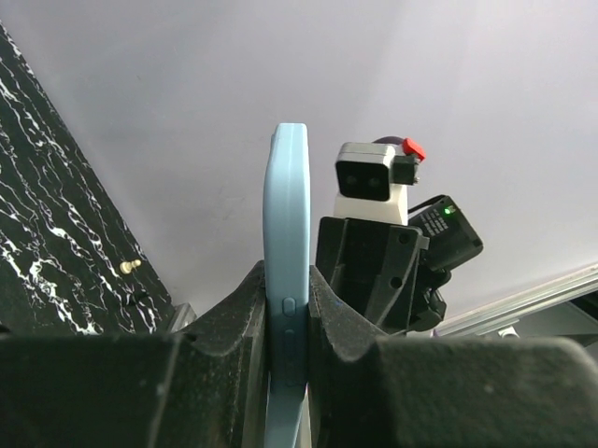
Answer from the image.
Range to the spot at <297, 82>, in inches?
25.3 inches
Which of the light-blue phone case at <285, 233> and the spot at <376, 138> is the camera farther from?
The spot at <376, 138>
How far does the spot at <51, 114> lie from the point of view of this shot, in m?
0.617 meters
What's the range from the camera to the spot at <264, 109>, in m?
0.660 meters
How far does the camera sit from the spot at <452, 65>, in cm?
62.9 centimeters
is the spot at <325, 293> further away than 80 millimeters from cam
Yes
